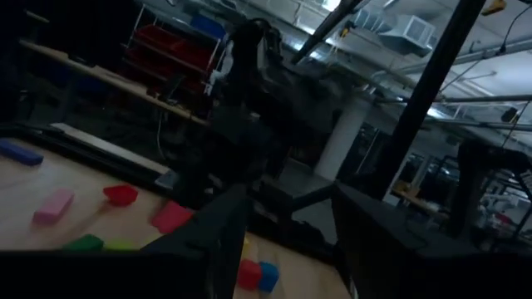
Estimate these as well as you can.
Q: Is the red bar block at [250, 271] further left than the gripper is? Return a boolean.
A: true
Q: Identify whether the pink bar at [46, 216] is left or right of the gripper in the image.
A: left
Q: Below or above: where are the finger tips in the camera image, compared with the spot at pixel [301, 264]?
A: above
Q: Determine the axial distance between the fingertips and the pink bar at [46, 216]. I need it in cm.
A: around 20.2cm
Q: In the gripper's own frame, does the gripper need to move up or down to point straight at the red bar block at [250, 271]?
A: down
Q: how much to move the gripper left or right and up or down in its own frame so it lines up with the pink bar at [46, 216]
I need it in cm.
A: 30.1cm to the left, then 14.3cm down
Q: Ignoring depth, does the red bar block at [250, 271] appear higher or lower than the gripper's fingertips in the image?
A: lower
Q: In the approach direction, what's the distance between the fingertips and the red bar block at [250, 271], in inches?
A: around 8.9in
